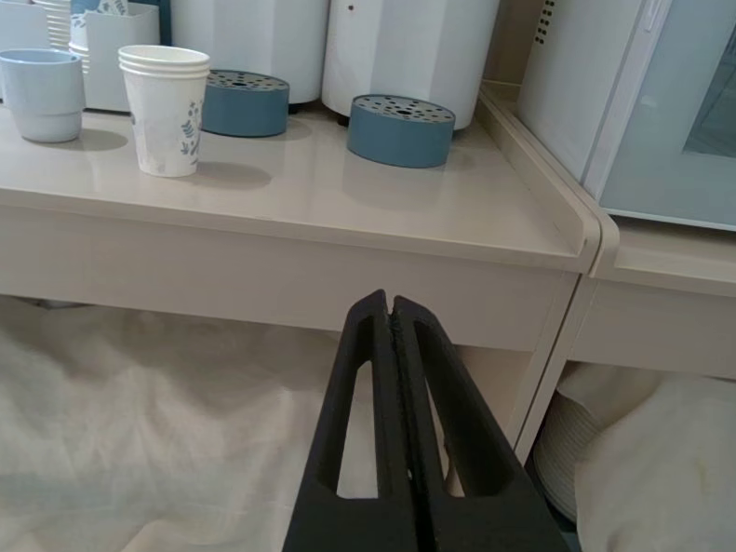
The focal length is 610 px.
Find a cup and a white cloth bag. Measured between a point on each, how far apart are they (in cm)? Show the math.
Cup: pixel (41, 74), depth ≈ 55.3 cm
White cloth bag: pixel (119, 420), depth ≈ 76.0 cm
Difference across the image ≈ 34.4 cm
Depth difference = 76.0 - 55.3 = 20.7 cm
Distance = sqrt(difference across the image^2 + depth difference^2) = sqrt(34.4^2 + 20.7^2) = 40.1 cm
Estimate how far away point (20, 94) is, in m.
0.560
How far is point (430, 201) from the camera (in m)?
0.579
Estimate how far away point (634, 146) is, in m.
0.542
